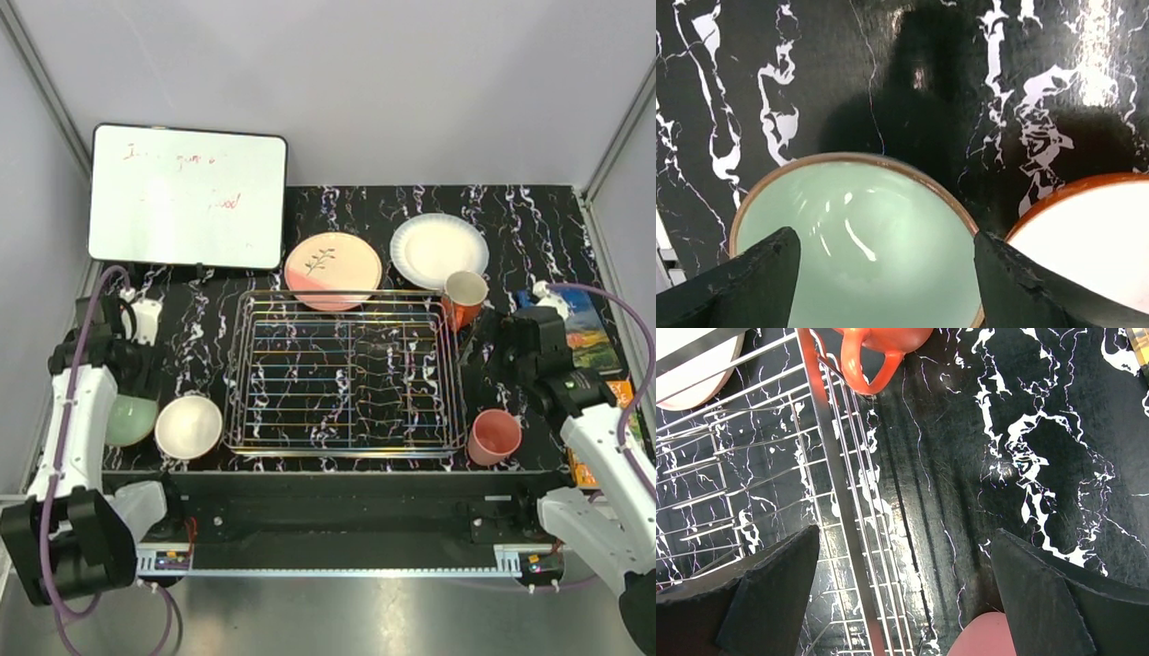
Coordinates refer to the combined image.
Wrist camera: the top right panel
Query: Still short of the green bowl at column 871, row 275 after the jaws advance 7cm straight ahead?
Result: No.
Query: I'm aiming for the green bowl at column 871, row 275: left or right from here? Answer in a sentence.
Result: The answer is left.
